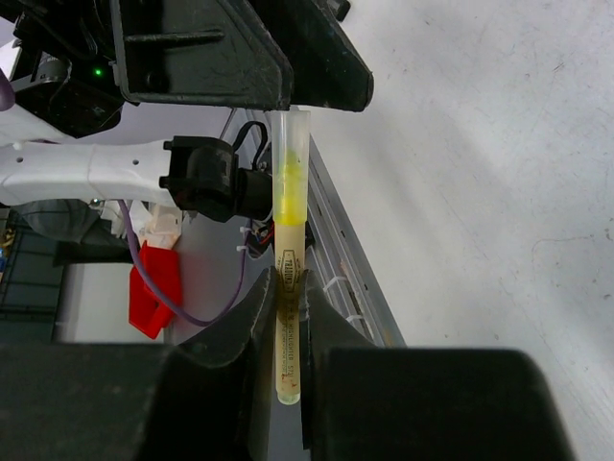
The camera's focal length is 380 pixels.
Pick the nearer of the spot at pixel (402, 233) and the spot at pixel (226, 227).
the spot at pixel (402, 233)
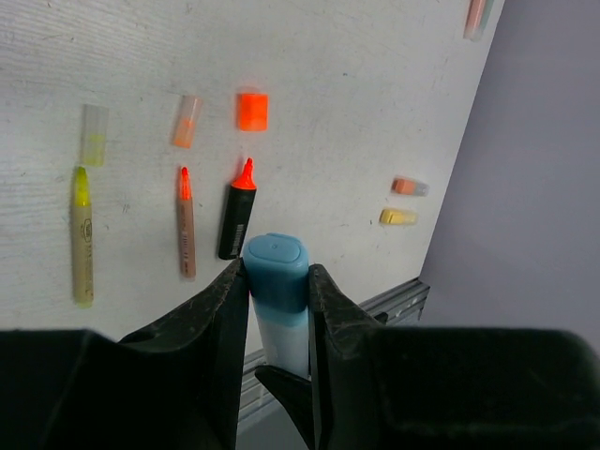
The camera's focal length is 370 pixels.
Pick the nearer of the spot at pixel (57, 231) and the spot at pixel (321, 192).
the spot at pixel (57, 231)
